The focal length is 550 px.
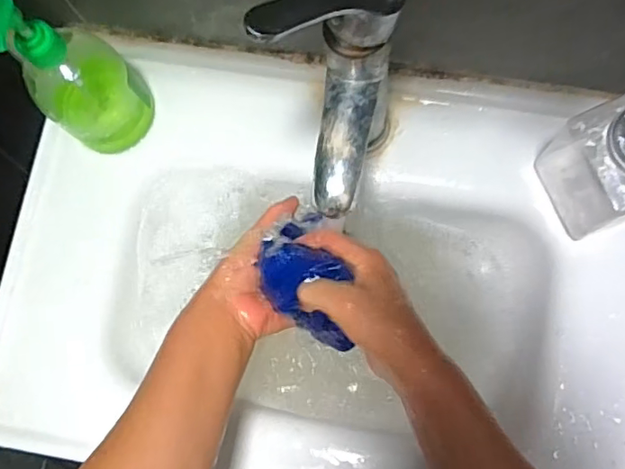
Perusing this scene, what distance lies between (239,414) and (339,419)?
9.2cm

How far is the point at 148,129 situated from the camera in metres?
0.547

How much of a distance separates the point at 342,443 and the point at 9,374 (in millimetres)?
316

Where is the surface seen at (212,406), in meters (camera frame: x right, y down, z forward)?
(-0.066, 0.118, 0.365)

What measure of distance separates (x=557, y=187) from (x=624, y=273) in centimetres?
9.6

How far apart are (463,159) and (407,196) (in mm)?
61

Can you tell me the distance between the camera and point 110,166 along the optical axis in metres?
0.549

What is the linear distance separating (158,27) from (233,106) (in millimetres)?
94

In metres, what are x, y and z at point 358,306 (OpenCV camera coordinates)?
(0.032, 0.049, 0.354)

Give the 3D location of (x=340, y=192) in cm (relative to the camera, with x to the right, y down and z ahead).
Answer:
(2.1, -2.7, 37.9)

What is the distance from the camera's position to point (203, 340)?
39.1 centimetres

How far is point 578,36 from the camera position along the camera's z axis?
416mm

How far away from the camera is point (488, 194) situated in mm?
503

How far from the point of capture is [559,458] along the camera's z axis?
0.438 meters

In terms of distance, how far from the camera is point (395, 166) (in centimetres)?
51.2

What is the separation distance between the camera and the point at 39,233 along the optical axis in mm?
542

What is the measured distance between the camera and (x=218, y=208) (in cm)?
53.9
